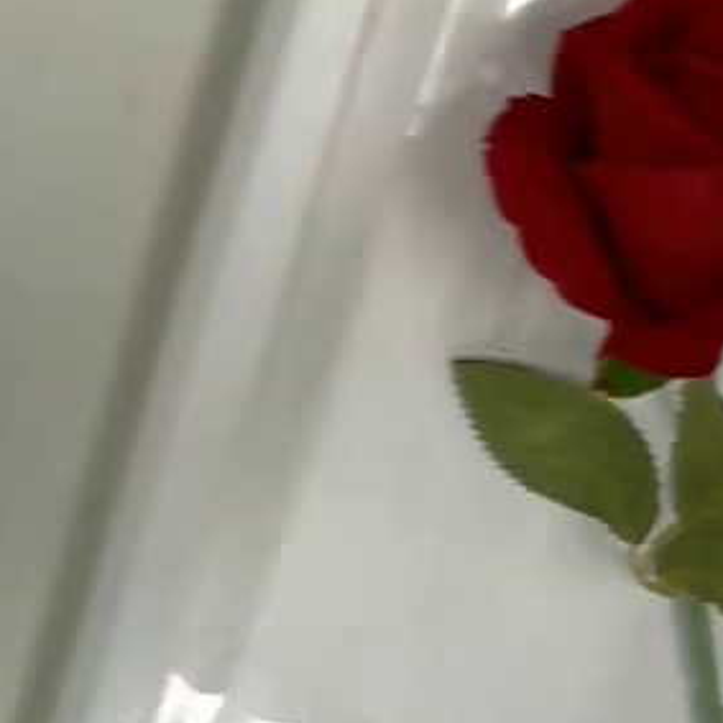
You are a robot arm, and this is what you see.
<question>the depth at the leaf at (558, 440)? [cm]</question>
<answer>23.0</answer>
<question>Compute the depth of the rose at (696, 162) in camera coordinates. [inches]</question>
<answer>6.6</answer>
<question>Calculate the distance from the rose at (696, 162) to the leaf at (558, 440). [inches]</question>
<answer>3.5</answer>
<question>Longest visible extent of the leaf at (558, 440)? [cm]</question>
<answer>5.0</answer>
